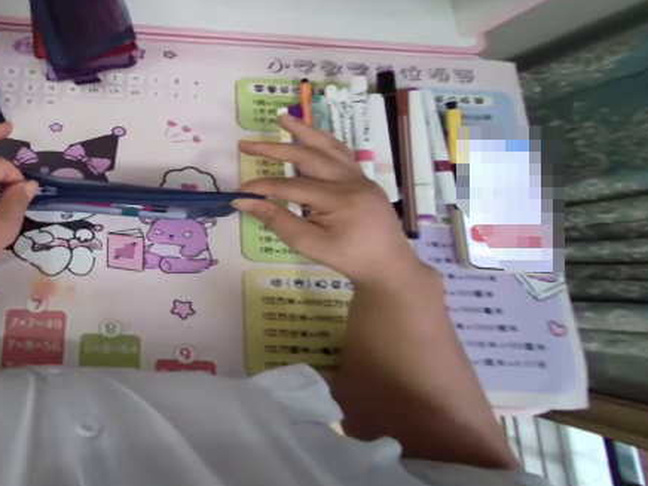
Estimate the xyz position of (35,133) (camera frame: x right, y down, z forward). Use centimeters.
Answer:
(-21.4, -11.6, 32.9)

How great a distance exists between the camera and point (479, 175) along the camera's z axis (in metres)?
0.51

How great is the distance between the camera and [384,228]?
352 mm

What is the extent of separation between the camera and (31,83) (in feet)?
1.08

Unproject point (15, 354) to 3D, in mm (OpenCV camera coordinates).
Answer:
(-208, 121, 310)

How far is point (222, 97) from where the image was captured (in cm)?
42.4

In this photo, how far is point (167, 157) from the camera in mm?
390

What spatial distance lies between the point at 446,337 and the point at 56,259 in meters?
0.27

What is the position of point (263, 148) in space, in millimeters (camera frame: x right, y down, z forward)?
(-33, -86, 346)

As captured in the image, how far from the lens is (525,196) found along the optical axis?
20.94 inches

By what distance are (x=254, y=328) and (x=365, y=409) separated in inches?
3.57

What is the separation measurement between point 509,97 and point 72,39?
0.42 metres

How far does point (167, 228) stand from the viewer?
15.11 inches

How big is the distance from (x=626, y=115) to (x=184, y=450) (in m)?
1.22

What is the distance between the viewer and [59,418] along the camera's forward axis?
20.7 centimetres

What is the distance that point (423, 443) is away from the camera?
39.1 cm

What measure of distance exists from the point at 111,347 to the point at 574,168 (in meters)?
1.14
